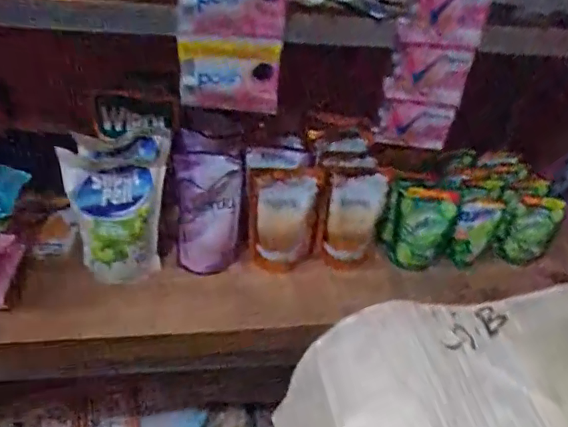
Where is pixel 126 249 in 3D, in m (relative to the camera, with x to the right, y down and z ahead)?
(-0.236, 0.055, 0.761)

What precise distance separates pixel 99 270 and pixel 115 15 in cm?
37.7

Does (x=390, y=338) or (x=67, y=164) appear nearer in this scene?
(x=390, y=338)

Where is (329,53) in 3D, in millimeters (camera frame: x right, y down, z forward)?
(67, -235, 747)

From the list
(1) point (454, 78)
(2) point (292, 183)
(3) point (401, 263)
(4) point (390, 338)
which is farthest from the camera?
(3) point (401, 263)

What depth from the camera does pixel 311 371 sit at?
24.00 inches

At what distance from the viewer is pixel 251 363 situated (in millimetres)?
812

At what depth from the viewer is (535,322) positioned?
2.087 feet

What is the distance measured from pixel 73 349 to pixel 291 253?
0.366 meters

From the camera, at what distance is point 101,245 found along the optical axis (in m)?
0.760

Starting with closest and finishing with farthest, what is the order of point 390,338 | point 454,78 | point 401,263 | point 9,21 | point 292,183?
1. point 390,338
2. point 9,21
3. point 454,78
4. point 292,183
5. point 401,263

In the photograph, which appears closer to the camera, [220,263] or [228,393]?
[220,263]

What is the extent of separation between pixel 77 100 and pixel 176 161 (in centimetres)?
24.4

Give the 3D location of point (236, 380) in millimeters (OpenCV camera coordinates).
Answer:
(-106, 375, 1139)

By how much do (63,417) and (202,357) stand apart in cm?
48.1

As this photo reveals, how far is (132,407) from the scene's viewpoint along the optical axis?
1095mm

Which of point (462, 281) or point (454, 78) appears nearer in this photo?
point (454, 78)

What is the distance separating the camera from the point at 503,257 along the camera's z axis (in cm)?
90.7

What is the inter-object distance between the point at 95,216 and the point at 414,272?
1.786 ft

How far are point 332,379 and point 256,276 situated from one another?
0.320m

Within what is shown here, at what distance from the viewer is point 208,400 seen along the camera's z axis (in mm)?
1136

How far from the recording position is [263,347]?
0.782 metres

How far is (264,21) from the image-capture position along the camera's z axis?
2.180ft
